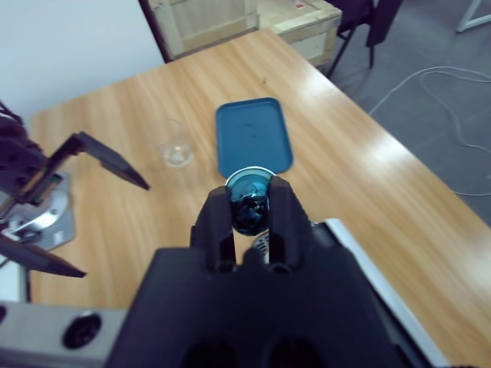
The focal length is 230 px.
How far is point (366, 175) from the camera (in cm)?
48.2
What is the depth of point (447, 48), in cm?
193.7
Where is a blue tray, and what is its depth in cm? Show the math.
Location: (251, 129)
Opposite edges: (217, 140), (287, 133)
Size in pixels = sqrt((287 - 217)^2 + (140 - 133)^2) = 70 px
Physical size ≈ 16.7 cm
Depth = focal length * physical size / size in pixels = 230 * 16.7 / 70 = 54.9 cm
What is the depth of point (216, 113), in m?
0.586
